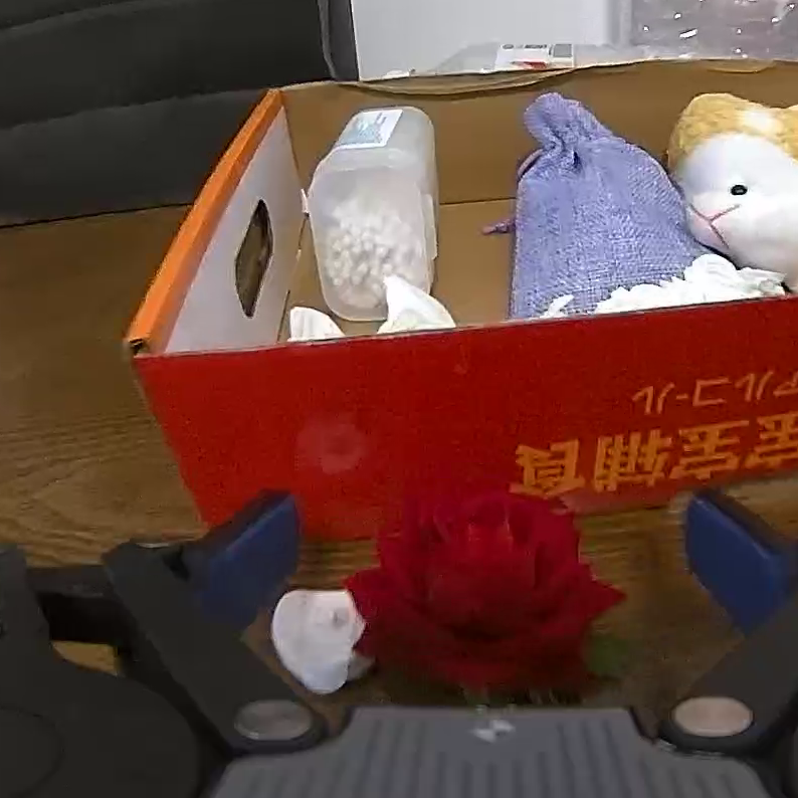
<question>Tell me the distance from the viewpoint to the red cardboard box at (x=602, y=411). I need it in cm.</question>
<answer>About 17.9cm.</answer>
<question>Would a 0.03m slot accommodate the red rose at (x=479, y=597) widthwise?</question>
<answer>Nope.</answer>
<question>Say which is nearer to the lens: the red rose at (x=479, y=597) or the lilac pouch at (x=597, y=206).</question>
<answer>The red rose.</answer>
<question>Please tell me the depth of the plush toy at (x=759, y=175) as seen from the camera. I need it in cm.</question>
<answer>About 28.7cm.</answer>
